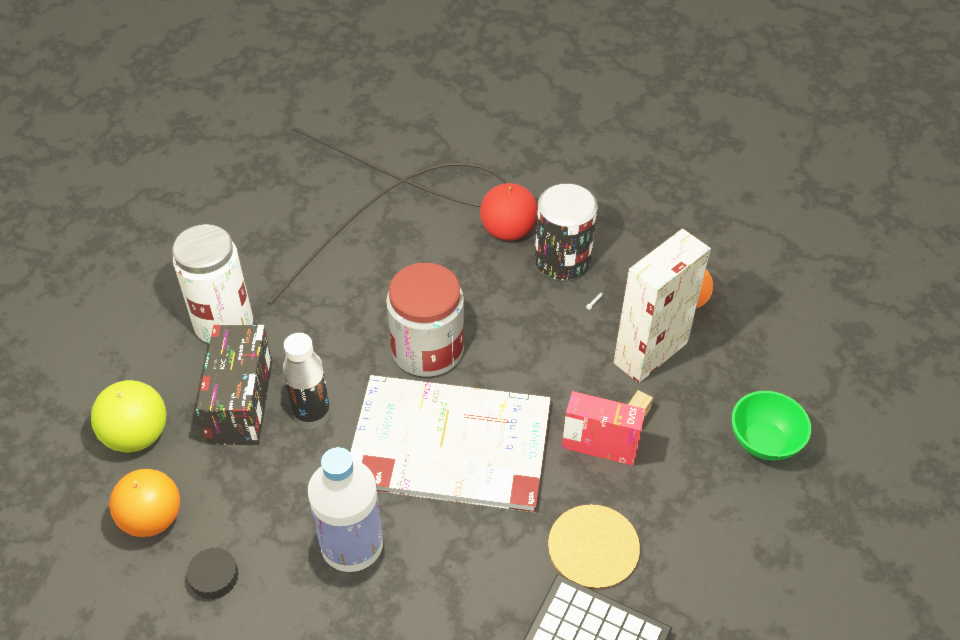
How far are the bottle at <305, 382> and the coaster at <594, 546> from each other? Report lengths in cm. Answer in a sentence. I get 36 centimetres.
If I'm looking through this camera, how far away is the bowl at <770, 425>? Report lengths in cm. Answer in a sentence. That's 129 centimetres.
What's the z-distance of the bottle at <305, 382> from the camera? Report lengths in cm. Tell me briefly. Maybe 122 centimetres.
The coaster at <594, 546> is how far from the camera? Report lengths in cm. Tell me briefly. 119 centimetres.
